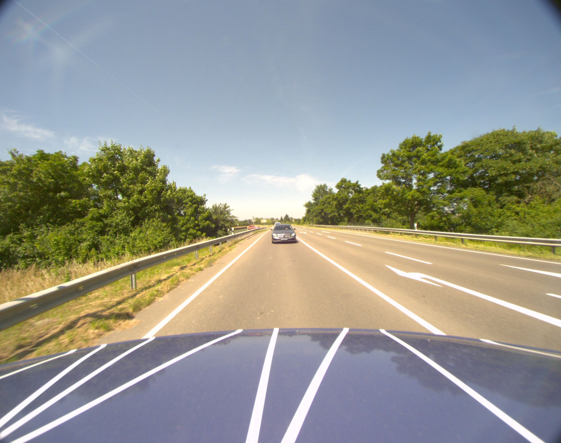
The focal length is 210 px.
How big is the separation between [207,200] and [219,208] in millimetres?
4078

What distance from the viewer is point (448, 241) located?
1510 centimetres

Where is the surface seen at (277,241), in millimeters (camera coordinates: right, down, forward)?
(-270, 1776, 18086)

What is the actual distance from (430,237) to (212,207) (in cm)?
2929

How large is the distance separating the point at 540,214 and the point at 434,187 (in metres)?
8.80

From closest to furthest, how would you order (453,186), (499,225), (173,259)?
(173,259) → (499,225) → (453,186)

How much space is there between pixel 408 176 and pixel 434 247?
45.6ft

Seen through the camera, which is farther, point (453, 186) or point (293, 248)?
point (453, 186)

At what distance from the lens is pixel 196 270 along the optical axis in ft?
24.0

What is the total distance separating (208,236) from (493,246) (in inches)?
1225

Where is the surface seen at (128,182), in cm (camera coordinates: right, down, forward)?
(-1144, -288, 1534)

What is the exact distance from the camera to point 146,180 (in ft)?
50.1

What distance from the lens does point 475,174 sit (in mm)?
19023

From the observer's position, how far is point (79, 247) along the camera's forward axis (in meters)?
10.8

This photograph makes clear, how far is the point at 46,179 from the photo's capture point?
447 inches

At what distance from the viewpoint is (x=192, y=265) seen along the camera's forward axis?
8197 mm

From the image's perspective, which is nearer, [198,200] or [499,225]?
[499,225]

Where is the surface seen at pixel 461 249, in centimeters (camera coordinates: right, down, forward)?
(957, 149, 1114)

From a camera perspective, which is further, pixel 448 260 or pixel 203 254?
pixel 203 254

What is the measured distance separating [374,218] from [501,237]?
2973 cm

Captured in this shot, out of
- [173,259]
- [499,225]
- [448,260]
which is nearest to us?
[173,259]

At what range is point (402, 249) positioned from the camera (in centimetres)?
1154

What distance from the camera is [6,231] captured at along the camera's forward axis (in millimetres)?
10722
